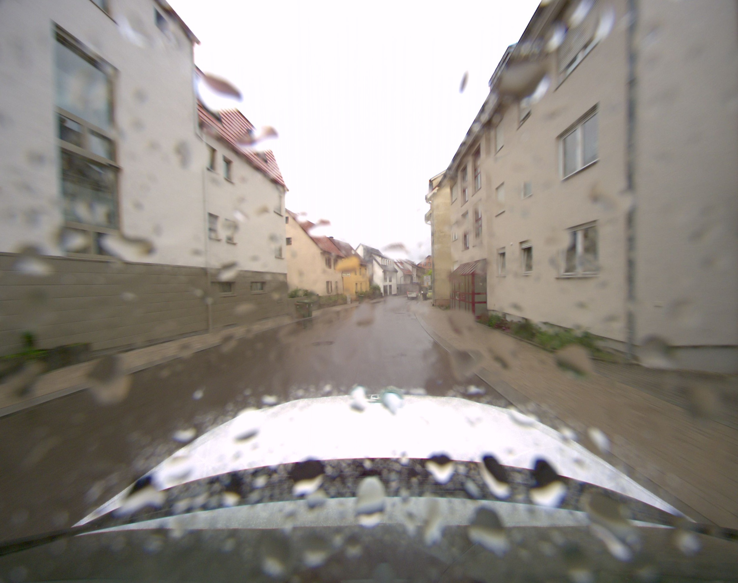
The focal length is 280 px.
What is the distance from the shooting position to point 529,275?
9.82m

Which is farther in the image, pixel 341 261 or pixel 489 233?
pixel 341 261

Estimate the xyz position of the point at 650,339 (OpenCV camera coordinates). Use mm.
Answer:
(5630, 994, 5624)

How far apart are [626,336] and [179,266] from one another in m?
13.1

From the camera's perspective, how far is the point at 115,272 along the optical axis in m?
7.70

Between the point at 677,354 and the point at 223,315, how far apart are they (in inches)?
573

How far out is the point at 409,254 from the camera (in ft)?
148

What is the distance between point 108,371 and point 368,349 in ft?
18.4

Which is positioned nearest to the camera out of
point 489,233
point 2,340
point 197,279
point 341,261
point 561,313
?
point 2,340

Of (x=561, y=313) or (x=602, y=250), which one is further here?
(x=561, y=313)

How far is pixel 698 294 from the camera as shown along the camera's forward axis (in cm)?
557

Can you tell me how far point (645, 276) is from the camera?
5601 mm

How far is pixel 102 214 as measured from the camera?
7.76 metres

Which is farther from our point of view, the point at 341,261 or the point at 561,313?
the point at 341,261

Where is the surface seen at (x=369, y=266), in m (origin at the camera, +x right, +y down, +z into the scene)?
(-0.80, -4.09, 47.93)

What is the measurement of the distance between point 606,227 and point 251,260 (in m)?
14.5

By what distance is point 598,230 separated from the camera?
21.6ft

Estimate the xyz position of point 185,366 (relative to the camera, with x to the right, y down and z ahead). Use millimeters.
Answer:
(-6914, 2775, 10119)

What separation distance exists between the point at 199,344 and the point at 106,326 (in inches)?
88.2

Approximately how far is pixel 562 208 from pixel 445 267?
1806 cm

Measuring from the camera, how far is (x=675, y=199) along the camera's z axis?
18.1ft

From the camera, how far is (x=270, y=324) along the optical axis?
13730mm

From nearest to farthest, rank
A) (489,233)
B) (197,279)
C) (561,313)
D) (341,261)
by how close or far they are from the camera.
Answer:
(561,313) → (197,279) → (489,233) → (341,261)
